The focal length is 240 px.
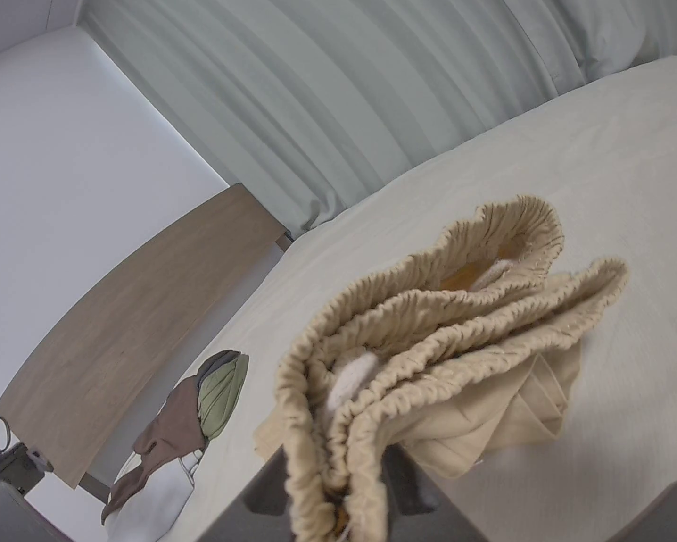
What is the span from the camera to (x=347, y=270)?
0.502 m

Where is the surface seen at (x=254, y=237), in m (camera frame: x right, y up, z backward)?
(-0.428, 0.175, -1.223)

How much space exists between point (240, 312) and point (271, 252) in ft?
1.525

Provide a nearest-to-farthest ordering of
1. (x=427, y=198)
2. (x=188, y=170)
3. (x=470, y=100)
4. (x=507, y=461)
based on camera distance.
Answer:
(x=507, y=461)
(x=427, y=198)
(x=470, y=100)
(x=188, y=170)

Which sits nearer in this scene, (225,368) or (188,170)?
(225,368)

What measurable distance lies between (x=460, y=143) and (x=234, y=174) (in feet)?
3.539

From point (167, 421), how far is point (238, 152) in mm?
1189

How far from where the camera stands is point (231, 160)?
1.167 meters

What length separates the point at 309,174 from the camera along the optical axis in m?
1.146

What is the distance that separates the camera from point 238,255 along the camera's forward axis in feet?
3.706

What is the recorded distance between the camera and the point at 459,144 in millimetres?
811

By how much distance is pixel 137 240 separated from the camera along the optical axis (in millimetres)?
885

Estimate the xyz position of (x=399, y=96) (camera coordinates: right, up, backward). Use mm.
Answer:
(217, 636, -783)

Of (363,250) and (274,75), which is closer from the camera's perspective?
(363,250)

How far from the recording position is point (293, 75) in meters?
0.847

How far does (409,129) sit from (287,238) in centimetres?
83.6

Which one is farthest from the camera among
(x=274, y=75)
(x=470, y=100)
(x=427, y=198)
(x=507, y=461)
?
(x=274, y=75)

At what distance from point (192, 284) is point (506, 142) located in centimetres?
116.9

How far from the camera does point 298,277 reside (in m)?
0.717

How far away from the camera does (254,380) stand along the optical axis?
39.0 centimetres

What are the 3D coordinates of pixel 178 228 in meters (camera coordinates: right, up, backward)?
(-0.710, 0.202, -0.973)

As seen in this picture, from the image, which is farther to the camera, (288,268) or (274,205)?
(274,205)

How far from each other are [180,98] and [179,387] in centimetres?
137.7
